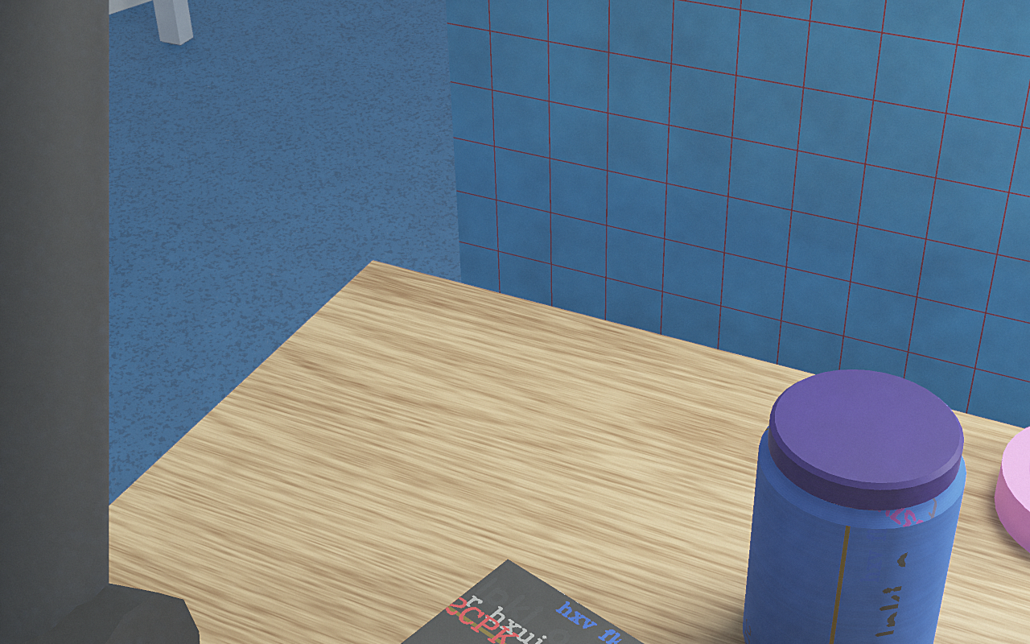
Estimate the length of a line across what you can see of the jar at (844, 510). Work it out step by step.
True size ≈ 8.5 cm
Endpoints: (754, 502), (957, 520)
Size in the image = sqrt((957 - 754)^2 + (520 - 502)^2) = 204 px
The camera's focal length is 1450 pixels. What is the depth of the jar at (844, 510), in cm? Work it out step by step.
Distance from the camera = focal length * true size / size in the image = 1450 * 8.5 / 204 = 60.4 cm
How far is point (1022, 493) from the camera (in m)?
0.74
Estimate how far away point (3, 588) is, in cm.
43.2
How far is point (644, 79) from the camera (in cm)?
98.0
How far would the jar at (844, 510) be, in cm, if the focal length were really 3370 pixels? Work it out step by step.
Distance from the camera = focal length * true size / size in the image = 3370 * 8.5 / 204 = 140.4 cm
